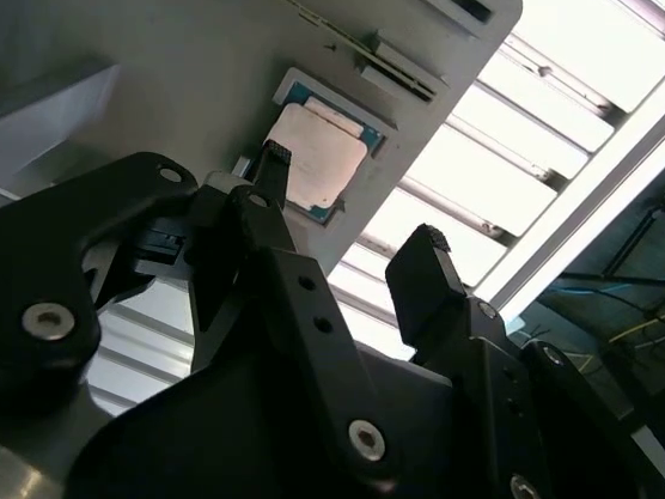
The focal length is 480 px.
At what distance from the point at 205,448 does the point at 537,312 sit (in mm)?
1369

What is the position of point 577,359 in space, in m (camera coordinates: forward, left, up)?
(1.400, -0.709, -0.318)

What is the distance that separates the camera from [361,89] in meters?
0.215

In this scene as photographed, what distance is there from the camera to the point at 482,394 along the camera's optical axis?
0.088 m

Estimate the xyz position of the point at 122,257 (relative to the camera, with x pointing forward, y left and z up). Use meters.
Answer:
(0.099, 0.044, -0.002)

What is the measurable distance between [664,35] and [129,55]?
0.242 m

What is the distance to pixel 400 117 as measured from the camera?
0.727 ft

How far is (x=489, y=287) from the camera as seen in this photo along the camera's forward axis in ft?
0.927

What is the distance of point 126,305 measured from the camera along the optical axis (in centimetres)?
29.0

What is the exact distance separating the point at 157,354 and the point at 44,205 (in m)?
0.252

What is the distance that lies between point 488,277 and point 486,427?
20.9cm

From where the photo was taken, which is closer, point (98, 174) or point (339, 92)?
point (98, 174)

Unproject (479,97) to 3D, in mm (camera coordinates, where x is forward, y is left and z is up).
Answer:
(225, -70, 73)

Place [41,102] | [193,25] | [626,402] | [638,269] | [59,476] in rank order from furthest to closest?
[626,402], [638,269], [193,25], [41,102], [59,476]

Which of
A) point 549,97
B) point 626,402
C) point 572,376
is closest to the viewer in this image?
point 572,376

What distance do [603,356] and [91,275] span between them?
1.536 meters

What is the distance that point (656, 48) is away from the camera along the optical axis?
0.215m

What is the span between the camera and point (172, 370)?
318 millimetres

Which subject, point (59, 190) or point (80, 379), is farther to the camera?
point (59, 190)

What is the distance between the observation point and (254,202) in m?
0.114

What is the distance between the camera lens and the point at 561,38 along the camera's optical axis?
21.3 centimetres

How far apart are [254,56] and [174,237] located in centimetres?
13.3
